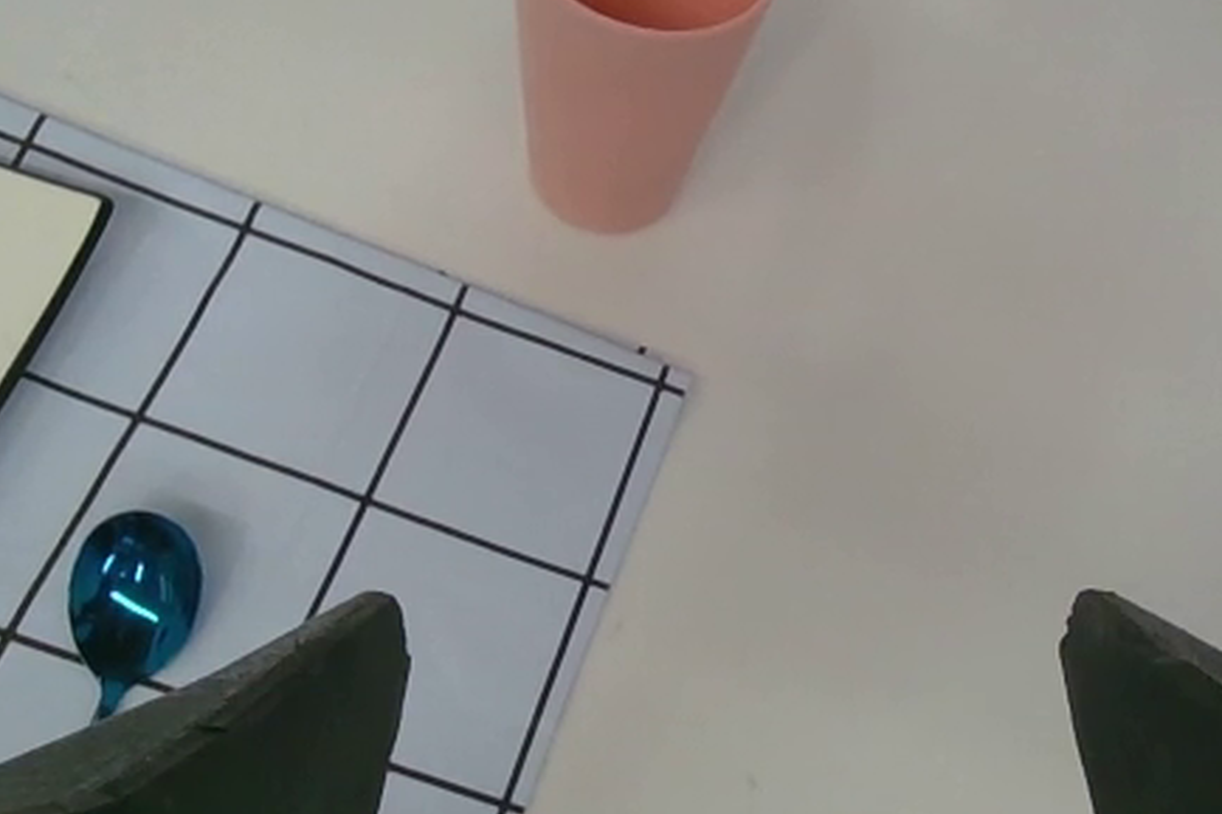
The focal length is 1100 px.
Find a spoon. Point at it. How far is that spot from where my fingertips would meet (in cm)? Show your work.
Where the fingertips would meet: pixel (732, 614), depth ~ 14.9 cm
Spoon: pixel (133, 581), depth ~ 33.6 cm
Ahead = object depth - fingertip depth = 33.6 - 14.9 = 18.7 cm
Right of the fingertips ~ -18.7 cm
Down from the fingertips ~ 1.1 cm
Total distance = sqrt(ahead**2 + right**2 + down**2) = sqrt(18.7**2 + (-18.7)**2 + 1.1**2) = 26.5 cm
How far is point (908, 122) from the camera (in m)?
0.512
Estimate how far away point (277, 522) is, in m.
0.378
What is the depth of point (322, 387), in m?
0.399
